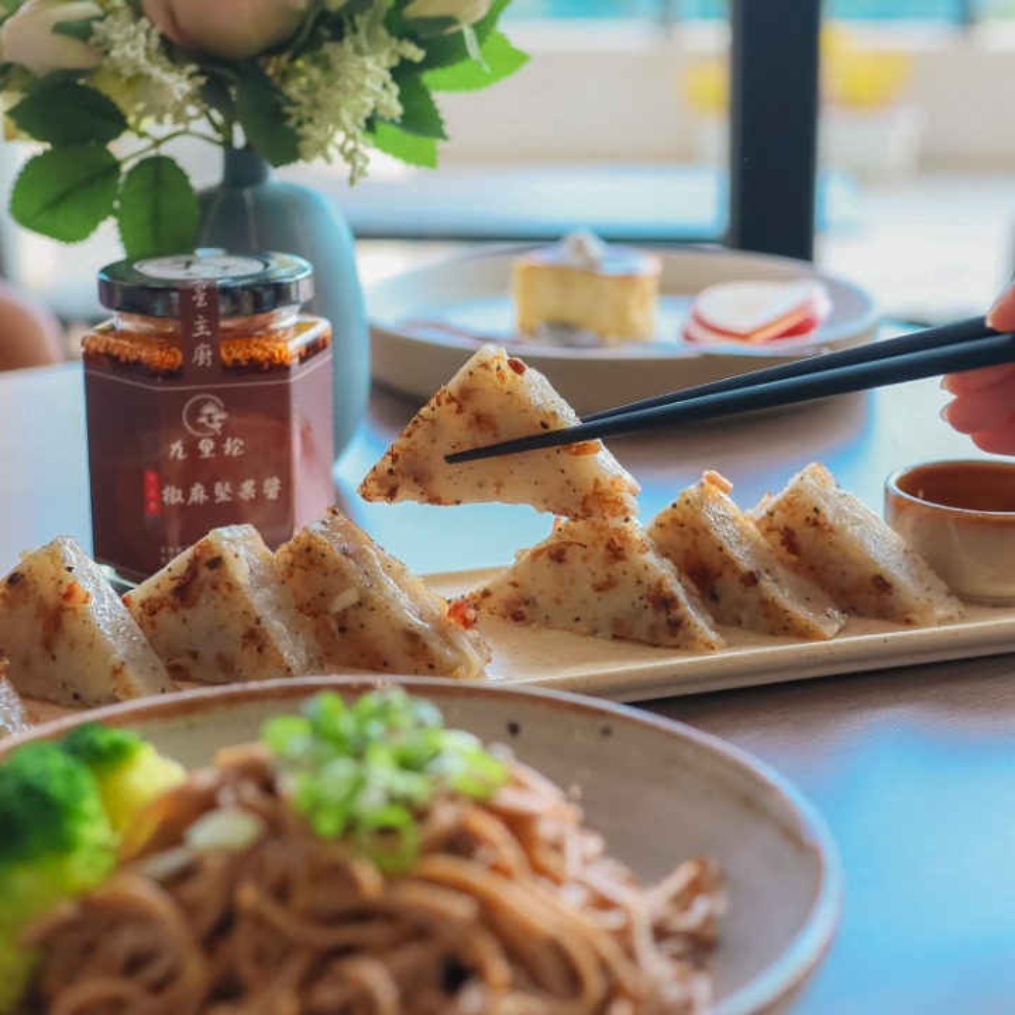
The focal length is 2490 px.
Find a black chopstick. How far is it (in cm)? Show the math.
Pixel: (816, 365)
Opposite edges: (582, 419), (991, 329)
Span in pixels = √((991 − 582)² + (419 − 329)²) = 419 px
True span ≈ 11.3 cm
Depth = focal length × true span ÷ span in pixels = 2490 × 11.3 ÷ 419 = 67.2 cm
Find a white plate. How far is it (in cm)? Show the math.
Pixel: (578, 365)
Opposite edges: (371, 331), (874, 323)
Span in pixels = √((874 − 371)² + (331 − 323)²) = 503 px
True span ≈ 19.3 cm
Depth = focal length × true span ÷ span in pixels = 2490 × 19.3 ÷ 503 = 95.5 cm
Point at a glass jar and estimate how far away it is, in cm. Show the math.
Pixel: (206, 405)
Opposite edges: (150, 574), (237, 255)
Span in pixels = √((237 − 150)² + (574 − 255)²) = 331 px
True span ≈ 9.5 cm
Depth = focal length × true span ÷ span in pixels = 2490 × 9.5 ÷ 331 = 71.5 cm
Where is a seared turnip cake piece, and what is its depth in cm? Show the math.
Pixel: (501, 419)
Opposite edges: (402, 433), (636, 484)
Span in pixels = √((636 − 402)² + (484 − 433)²) = 239 px
True span ≈ 6.5 cm
Depth = focal length × true span ÷ span in pixels = 2490 × 6.5 ÷ 239 = 67.7 cm
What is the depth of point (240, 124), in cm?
77.3
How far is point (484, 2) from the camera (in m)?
0.784
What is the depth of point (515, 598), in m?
0.690
